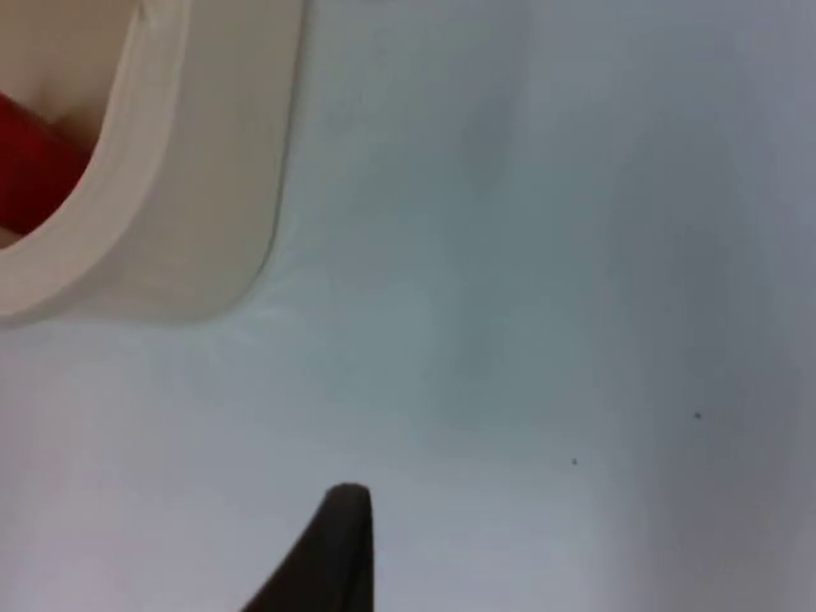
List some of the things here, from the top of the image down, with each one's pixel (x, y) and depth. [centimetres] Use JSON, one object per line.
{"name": "red object", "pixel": [40, 168], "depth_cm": 37.8}
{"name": "white plastic bin", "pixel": [172, 216], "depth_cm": 28.6}

